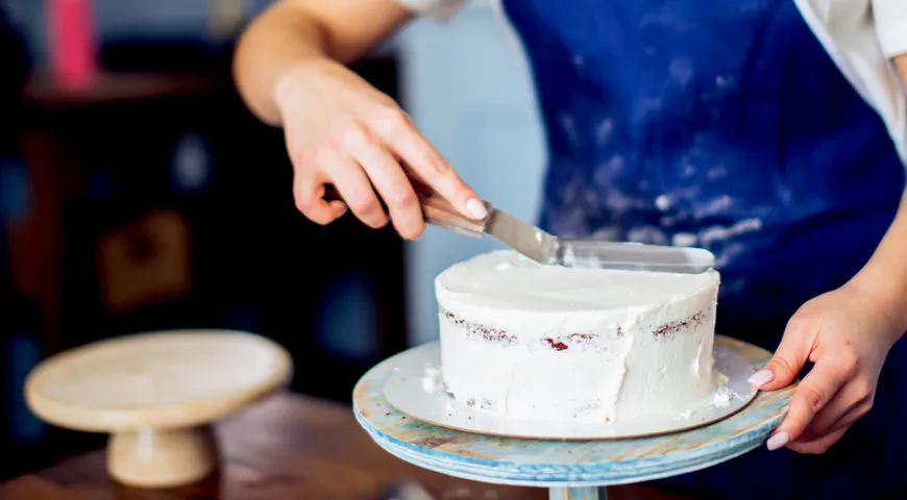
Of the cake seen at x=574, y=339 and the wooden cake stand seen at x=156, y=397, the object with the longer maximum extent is the wooden cake stand.
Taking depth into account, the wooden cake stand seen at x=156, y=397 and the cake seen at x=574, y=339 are 44.4cm apart.
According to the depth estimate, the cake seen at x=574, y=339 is 100.1cm from the camera.
